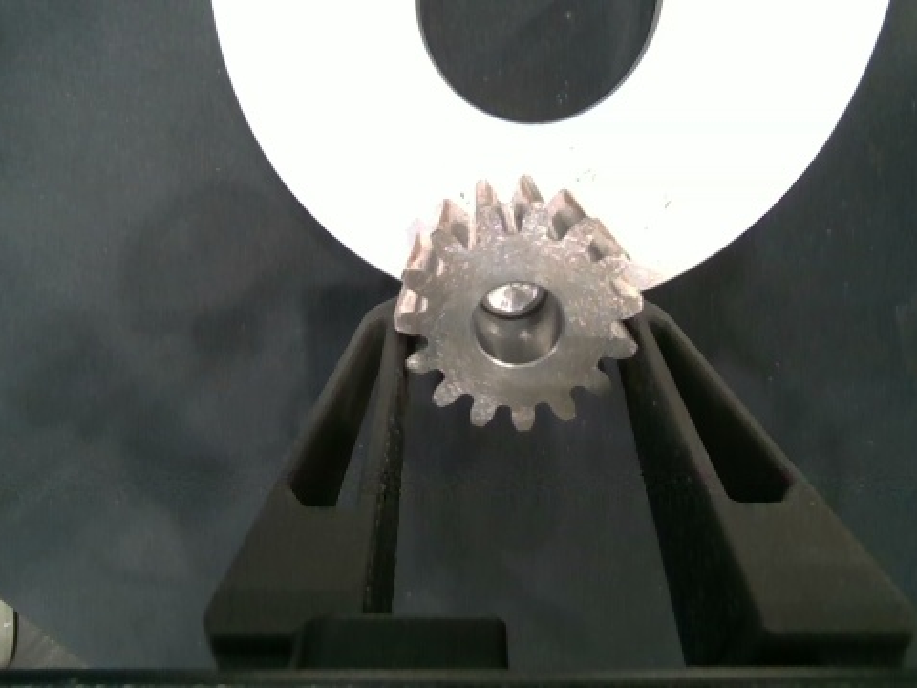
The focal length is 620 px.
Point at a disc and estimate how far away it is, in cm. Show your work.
Pixel: (677, 161)
Opposite edges: (260, 141), (824, 141)
Apparent size = 824 - 260 = 564 px
Physical size ~ 12.4 cm
Distance from the camera = focal length * physical size / apparent size = 620 * 12.4 / 564 = 13.6 cm
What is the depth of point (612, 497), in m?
0.18
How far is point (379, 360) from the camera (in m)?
0.11
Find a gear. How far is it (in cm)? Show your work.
Pixel: (566, 287)
Opposite edges: (431, 231), (601, 390)
Apparent size = sqrt((601 - 431)**2 + (390 - 231)**2) = 233 px
Physical size ~ 4.0 cm
Distance from the camera = focal length * physical size / apparent size = 620 * 4.0 / 233 = 10.6 cm
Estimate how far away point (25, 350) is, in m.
0.18
